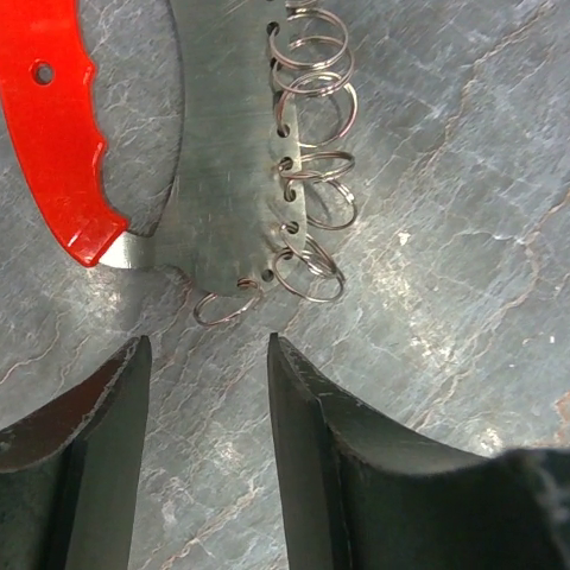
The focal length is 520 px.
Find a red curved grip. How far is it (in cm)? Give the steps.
Location: (57, 139)
Edge pixels: (13, 139), (95, 122)
Apparent size = √((95 - 13)² + (139 - 122)²) = 84 px
Actual size ≈ 2.5 cm
Depth = focal length × actual size / apparent size = 520 × 2.5 / 84 = 15.5 cm
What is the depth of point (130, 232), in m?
0.17
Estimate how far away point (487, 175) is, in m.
0.17
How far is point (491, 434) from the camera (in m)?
0.18
